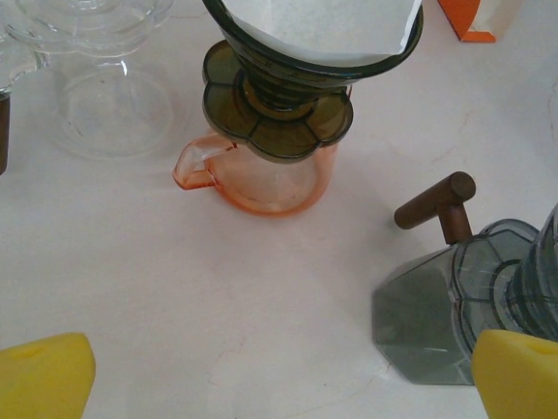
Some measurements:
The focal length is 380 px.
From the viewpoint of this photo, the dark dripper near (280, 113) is 225 mm away.
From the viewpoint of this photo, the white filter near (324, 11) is 200 mm away.
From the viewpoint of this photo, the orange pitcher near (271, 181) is 311 mm away.
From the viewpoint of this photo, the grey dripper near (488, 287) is 199 mm away.
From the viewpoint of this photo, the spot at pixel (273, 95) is 199 mm away.
